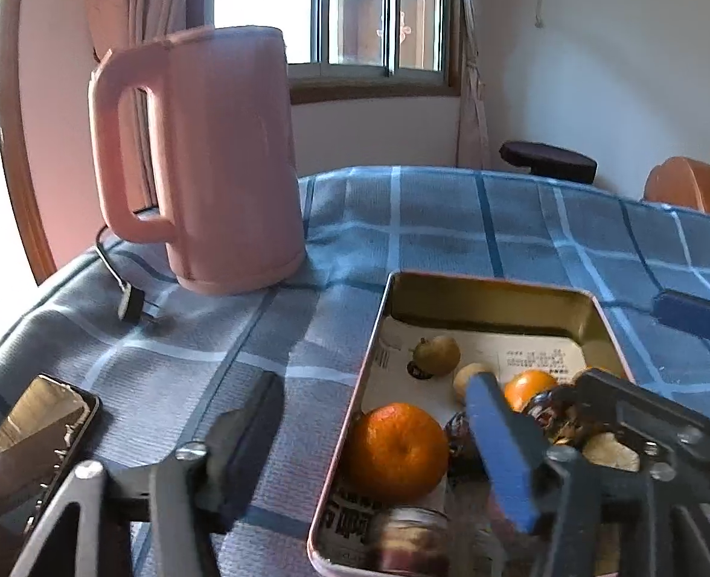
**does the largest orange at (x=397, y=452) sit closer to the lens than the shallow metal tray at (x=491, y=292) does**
Yes

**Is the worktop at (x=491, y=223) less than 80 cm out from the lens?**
Yes

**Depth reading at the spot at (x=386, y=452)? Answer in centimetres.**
14.1 cm

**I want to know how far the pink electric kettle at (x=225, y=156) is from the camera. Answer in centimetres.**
26.8 cm

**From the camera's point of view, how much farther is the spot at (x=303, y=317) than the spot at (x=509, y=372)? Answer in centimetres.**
5.6 cm

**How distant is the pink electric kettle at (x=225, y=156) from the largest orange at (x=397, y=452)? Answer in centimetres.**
24.4 cm

